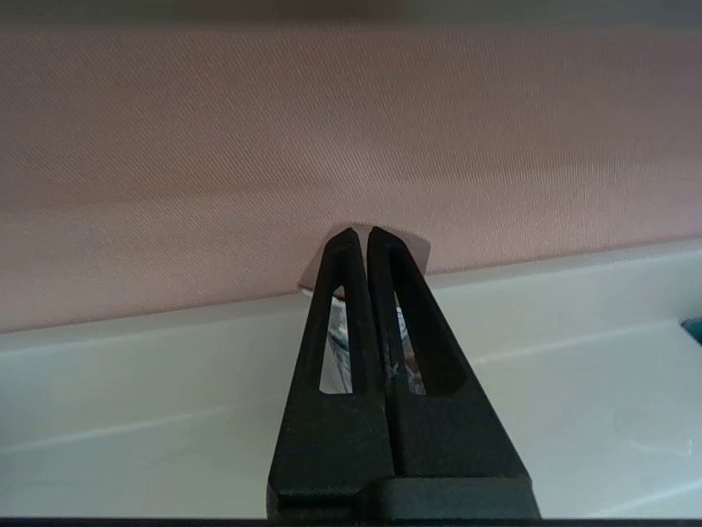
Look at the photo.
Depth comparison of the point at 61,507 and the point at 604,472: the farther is the point at 604,472.
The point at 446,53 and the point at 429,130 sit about 3.9 cm from each other.
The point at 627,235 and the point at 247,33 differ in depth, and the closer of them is the point at 247,33.
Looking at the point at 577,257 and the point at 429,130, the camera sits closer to the point at 429,130.
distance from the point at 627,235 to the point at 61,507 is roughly 39.9 cm
